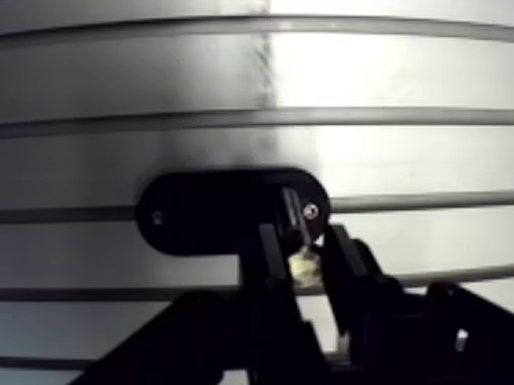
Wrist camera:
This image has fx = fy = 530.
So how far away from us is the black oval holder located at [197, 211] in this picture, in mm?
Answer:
280 millimetres
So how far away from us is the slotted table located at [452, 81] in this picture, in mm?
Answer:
271 millimetres
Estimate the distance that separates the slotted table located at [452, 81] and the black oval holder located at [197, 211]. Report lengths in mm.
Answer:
162 millimetres
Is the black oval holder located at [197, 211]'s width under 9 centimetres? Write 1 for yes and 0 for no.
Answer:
1
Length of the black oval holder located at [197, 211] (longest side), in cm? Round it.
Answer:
10 centimetres
